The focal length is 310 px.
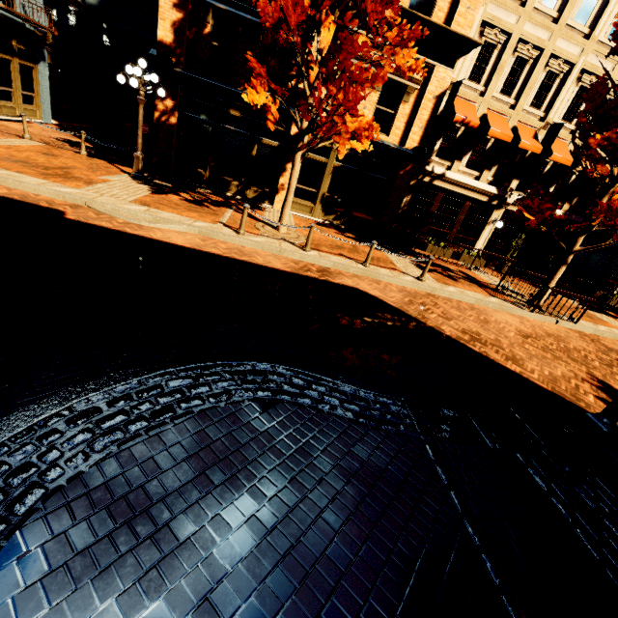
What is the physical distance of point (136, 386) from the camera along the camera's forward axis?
3324mm

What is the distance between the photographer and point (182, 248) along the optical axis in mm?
7203

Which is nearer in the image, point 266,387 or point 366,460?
point 366,460

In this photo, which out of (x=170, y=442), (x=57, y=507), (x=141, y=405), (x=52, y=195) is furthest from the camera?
(x=52, y=195)

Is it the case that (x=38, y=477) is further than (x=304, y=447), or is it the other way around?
(x=304, y=447)

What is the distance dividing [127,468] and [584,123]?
14.0 m

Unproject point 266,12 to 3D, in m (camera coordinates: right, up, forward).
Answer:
(-0.95, 6.73, 7.00)

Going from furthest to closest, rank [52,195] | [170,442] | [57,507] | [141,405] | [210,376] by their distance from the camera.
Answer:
[52,195], [210,376], [141,405], [170,442], [57,507]

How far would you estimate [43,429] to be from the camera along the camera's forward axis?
265 cm

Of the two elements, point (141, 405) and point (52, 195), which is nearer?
point (141, 405)

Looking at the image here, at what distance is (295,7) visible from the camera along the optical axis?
23.4ft

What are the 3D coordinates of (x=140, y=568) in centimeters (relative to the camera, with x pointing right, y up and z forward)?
(-112, -172, 204)

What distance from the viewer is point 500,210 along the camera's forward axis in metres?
15.7

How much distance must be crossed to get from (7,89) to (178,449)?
21.1 m

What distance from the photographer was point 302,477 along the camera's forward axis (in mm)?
2904

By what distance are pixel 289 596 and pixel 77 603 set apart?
1.28 meters

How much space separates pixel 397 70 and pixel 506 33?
9.03 m

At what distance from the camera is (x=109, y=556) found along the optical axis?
2.07m

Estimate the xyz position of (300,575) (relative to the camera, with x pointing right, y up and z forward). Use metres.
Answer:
(-0.06, -1.89, 2.18)

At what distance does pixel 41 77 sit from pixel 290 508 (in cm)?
2370

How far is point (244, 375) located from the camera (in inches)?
156

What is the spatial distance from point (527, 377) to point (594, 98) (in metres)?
9.53

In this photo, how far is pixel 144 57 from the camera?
1912 cm
